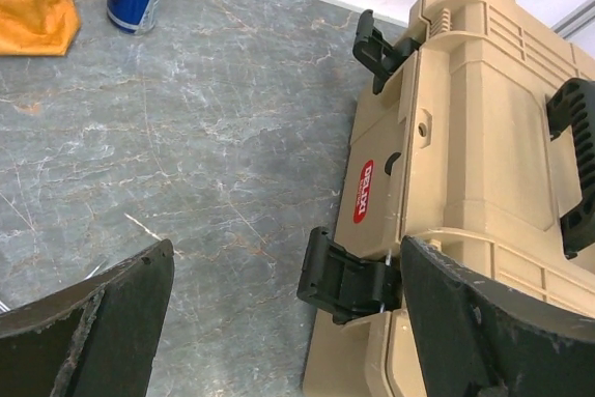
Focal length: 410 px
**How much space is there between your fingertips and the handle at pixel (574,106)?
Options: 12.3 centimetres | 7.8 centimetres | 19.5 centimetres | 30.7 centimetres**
30.7 centimetres

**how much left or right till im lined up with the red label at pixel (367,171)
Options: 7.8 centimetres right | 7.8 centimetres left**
7.8 centimetres right

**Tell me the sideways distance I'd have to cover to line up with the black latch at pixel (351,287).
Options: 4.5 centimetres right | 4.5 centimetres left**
4.5 centimetres right

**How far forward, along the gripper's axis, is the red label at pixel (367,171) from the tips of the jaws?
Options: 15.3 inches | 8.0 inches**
8.0 inches

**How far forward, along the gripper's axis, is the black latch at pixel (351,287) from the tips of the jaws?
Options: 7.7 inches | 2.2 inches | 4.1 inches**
2.2 inches

